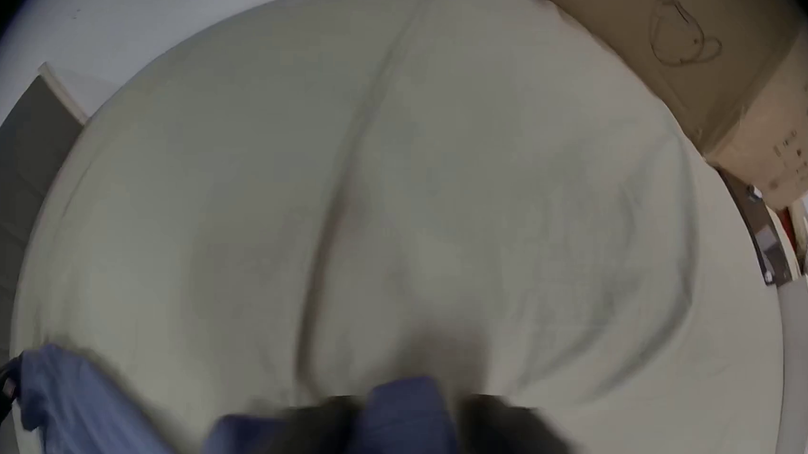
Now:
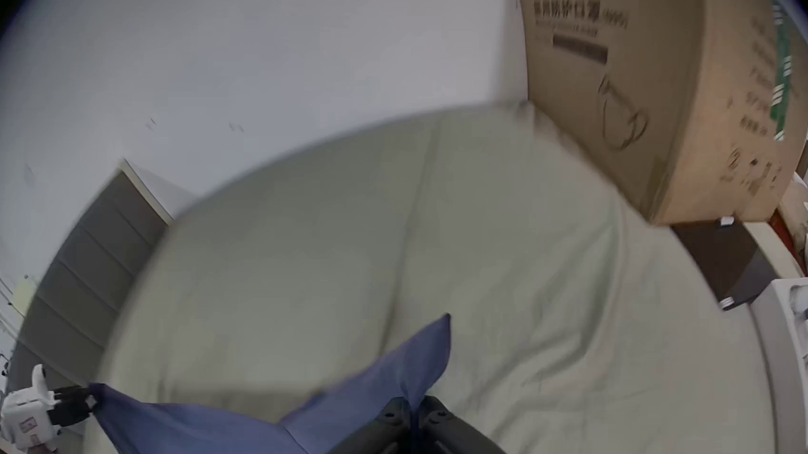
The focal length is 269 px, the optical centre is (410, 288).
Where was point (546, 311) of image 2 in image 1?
[631, 217]
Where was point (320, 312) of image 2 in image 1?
[212, 182]
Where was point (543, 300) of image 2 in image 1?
[624, 199]
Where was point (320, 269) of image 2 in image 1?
[229, 118]
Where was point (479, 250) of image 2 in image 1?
[516, 102]
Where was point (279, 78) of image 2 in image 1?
out of view
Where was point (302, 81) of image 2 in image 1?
out of view
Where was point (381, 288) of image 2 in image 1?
[332, 133]
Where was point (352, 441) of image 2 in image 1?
on the gripper
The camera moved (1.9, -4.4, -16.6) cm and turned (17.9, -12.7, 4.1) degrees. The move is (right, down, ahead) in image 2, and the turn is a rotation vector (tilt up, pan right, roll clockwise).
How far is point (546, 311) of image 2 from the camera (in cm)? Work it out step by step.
In image 1: (631, 217)
Lens distortion: too large to triangulate
Depth by eye ≈ 27.5 cm
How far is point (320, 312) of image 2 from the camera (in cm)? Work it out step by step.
In image 1: (212, 182)
Lens distortion: too large to triangulate
Depth by eye ≈ 35.1 cm
